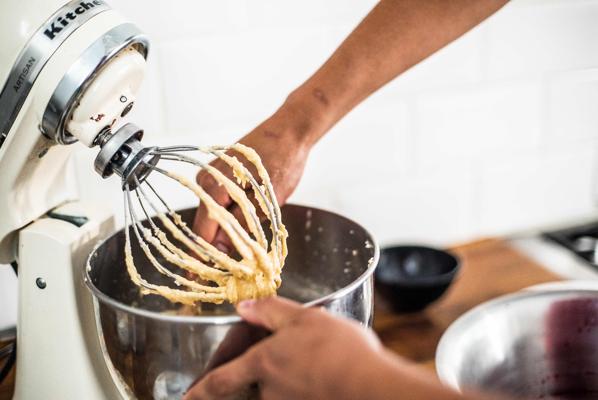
**Question:** What depth would a depth sensor at the camera report for the bowl rim at <227, 318>? Use metres. Just the number.
**Answer:** 0.563

**Question:** How long would a straight line from the whisk attachment at <208, 257> to the black bowl at <414, 276> be? Use metres. Just the number.
**Answer:** 0.439

**Question:** For this photo, is the black bowl at <414, 276> or the whisk attachment at <208, 257> closer to the camera?
**Answer:** whisk attachment

**Question:** How far from the camera would you say the point at <47, 315> is? Use metres. Just the number.
**Answer:** 0.683

